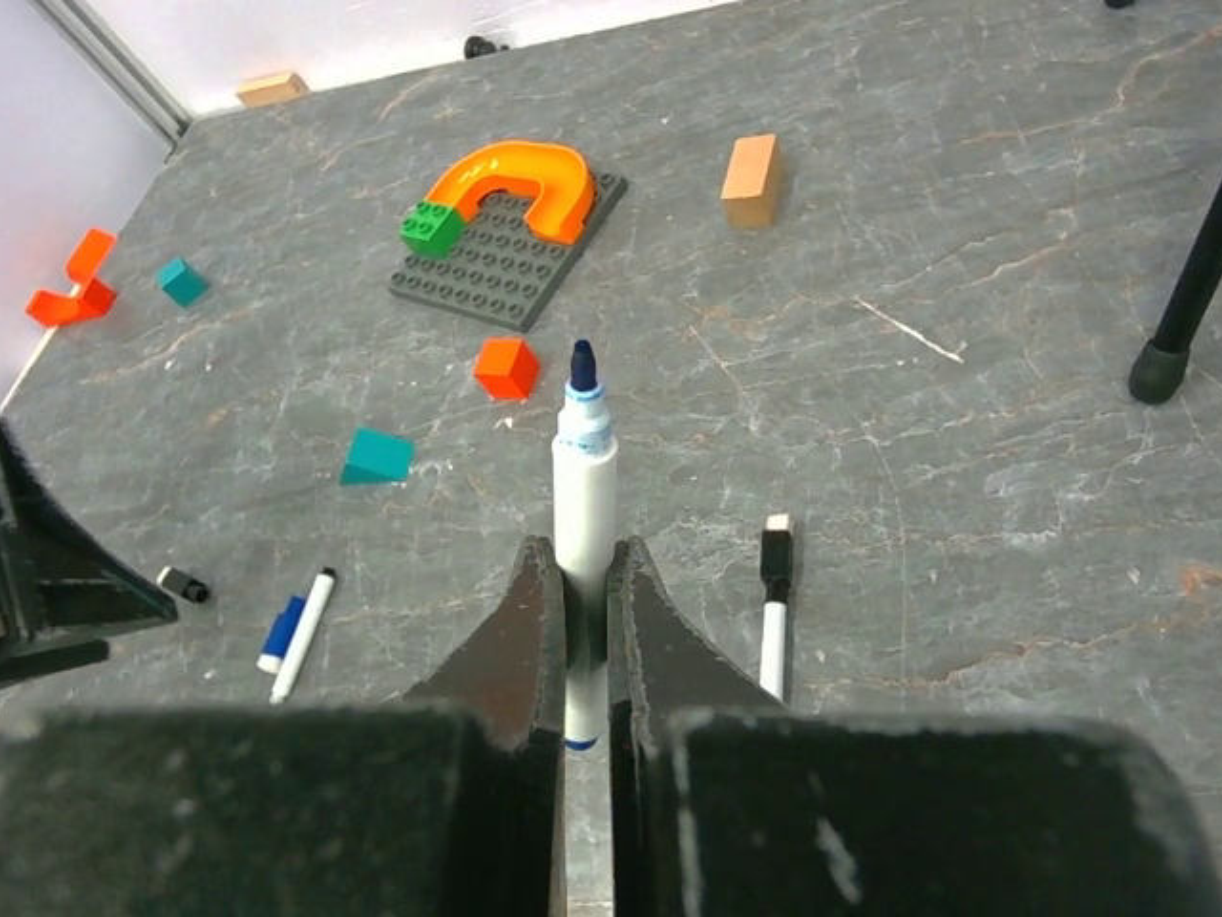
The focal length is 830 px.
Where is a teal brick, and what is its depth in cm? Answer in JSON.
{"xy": [382, 453], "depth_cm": 48.6}
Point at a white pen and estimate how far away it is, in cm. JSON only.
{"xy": [321, 591], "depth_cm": 45.3}
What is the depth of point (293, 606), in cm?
45.3
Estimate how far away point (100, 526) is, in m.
0.568
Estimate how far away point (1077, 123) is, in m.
0.433
